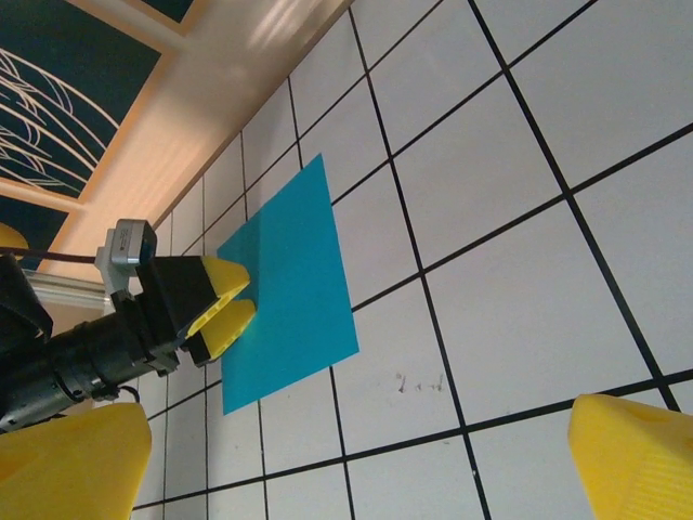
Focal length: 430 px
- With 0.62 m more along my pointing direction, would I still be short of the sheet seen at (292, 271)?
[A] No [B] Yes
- A
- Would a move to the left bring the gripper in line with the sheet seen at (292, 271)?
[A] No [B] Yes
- B
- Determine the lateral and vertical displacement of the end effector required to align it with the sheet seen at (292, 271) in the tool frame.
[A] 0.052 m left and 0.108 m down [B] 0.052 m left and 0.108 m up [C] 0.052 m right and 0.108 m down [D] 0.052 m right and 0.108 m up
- A
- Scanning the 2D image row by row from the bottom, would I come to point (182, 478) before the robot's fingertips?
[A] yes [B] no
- A
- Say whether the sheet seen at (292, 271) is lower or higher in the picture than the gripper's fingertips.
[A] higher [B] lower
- A
